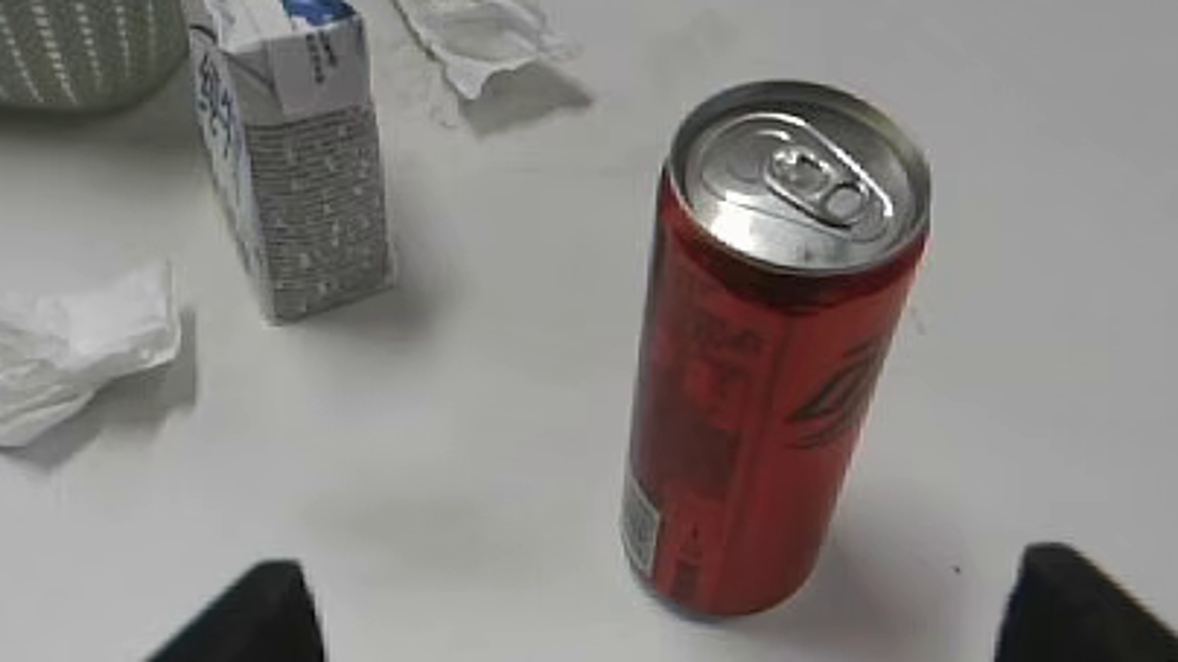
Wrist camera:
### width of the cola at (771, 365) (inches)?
2.1in wide.

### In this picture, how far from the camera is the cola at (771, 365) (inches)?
The cola at (771, 365) sits about 11.2in away.

